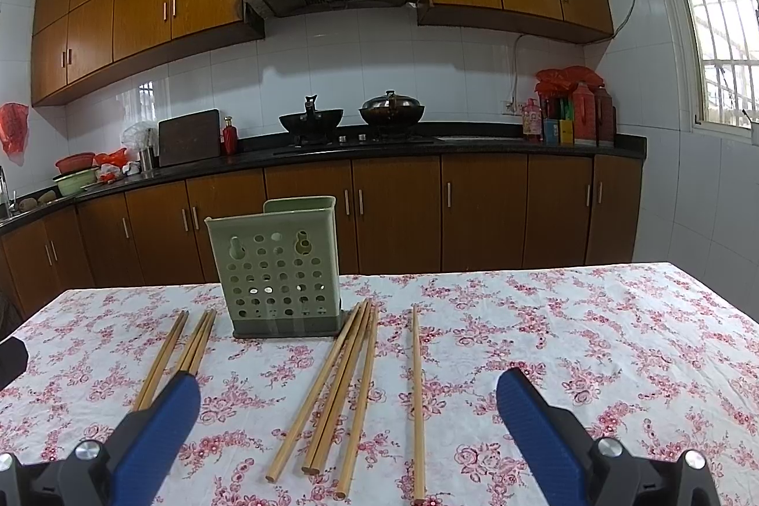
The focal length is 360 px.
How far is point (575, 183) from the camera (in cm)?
140.6
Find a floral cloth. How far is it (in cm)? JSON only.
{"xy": [640, 377], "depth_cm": 25.5}
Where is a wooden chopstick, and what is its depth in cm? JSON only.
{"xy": [304, 411], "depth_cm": 27.5}
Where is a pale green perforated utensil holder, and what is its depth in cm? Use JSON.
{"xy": [279, 256], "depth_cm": 35.3}
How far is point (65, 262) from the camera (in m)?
1.416
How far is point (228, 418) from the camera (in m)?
0.273
